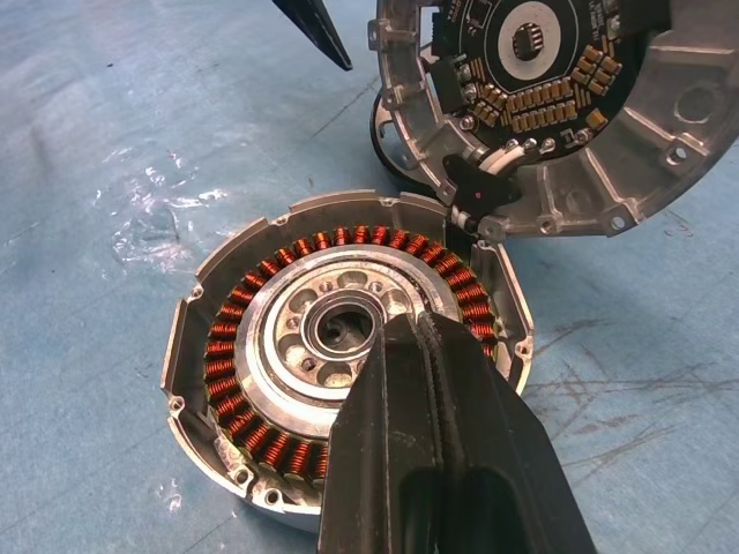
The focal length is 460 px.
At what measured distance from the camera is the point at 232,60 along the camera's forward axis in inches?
11.81

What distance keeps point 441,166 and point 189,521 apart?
0.121m

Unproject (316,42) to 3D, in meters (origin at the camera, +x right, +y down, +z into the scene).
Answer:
(-0.018, -0.091, 0.176)

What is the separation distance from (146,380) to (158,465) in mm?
31

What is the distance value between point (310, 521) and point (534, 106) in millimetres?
107

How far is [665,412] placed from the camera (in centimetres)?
12.2

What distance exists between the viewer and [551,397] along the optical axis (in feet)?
0.424

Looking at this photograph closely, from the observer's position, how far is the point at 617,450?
0.388 feet

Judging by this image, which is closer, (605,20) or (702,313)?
(605,20)

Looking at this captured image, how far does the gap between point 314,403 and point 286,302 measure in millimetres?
31

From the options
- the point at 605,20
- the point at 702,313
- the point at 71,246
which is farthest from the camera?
the point at 71,246

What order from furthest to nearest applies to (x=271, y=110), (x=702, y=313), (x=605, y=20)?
(x=271, y=110), (x=702, y=313), (x=605, y=20)

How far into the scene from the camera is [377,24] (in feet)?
0.412

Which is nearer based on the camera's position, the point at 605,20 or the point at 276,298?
the point at 605,20

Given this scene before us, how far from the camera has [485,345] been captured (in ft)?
0.378

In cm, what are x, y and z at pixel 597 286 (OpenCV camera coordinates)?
(7.8, 0.3, 15.0)

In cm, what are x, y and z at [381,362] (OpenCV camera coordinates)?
(0.3, 1.4, 7.7)

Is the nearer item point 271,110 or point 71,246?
point 71,246

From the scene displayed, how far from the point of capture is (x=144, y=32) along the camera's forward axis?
1.176 ft

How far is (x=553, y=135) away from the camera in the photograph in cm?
10.8

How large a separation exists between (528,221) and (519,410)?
0.063 metres

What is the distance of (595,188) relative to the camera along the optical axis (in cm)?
10.0

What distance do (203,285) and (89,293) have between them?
0.256 ft
